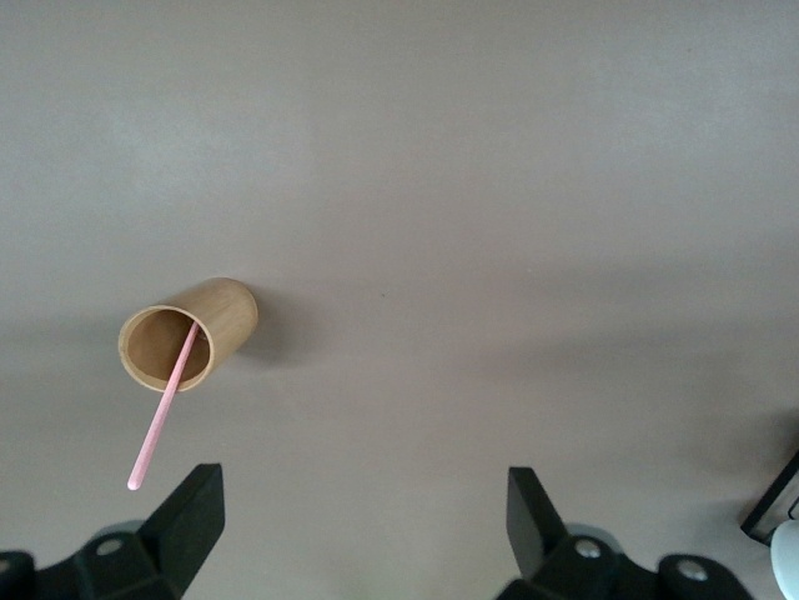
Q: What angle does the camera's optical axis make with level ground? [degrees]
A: 77
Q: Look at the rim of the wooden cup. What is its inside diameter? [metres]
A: 0.074
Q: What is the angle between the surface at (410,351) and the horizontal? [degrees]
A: 0
